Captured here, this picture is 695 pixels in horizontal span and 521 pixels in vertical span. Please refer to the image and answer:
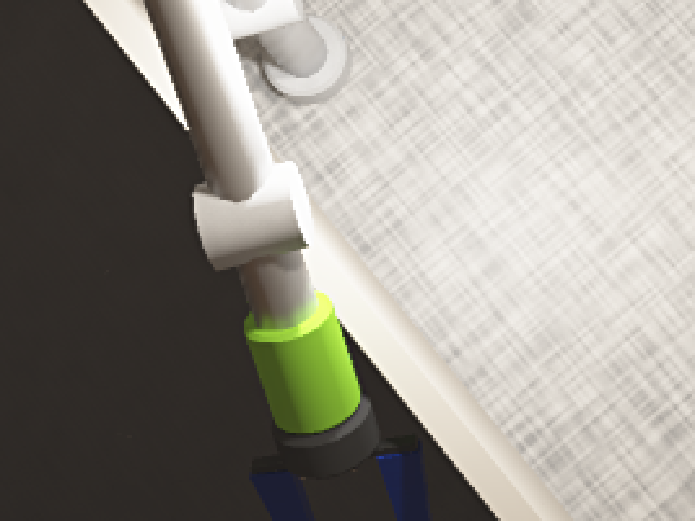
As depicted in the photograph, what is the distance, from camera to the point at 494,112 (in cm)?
149.1

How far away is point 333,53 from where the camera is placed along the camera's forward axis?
58.57 inches

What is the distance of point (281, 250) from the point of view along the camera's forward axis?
3.576ft

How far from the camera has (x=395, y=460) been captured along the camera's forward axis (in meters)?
1.177

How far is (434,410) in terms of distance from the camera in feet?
3.756

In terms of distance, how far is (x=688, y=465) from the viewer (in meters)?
1.421

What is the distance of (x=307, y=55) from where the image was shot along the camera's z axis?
1.441m

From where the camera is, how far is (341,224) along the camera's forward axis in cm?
150.2
